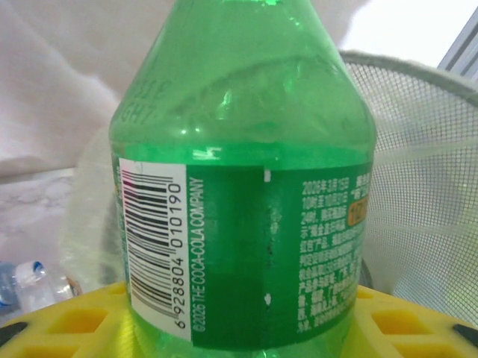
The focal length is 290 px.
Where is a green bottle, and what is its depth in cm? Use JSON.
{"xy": [243, 128], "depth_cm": 4.7}
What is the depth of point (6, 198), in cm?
49.8
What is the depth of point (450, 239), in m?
0.194
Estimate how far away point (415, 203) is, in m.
0.204
